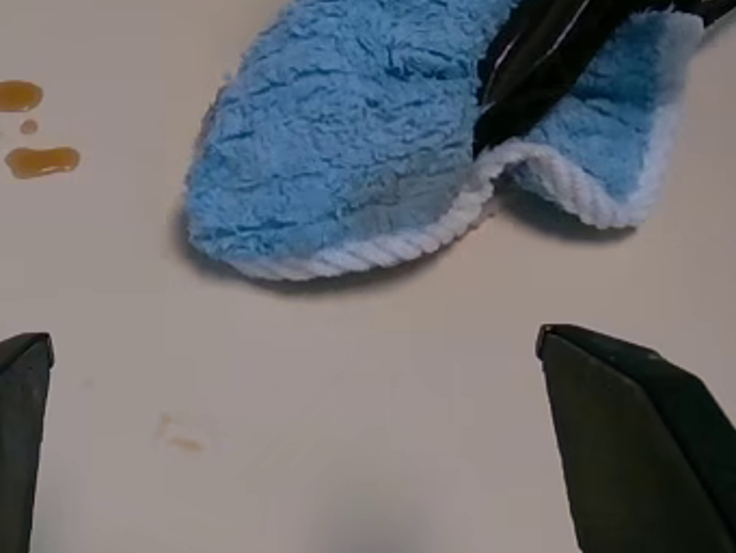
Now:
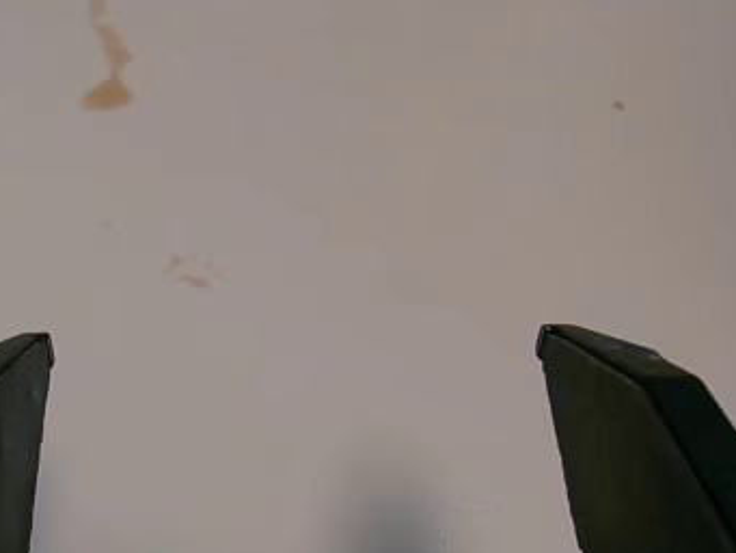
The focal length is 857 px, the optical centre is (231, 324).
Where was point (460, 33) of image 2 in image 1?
hidden
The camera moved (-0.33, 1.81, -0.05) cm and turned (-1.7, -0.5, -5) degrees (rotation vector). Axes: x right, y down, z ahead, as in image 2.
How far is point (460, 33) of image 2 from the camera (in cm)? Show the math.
In image 1: hidden, so can't triangulate
Depth by eye ≈ 31.8 cm
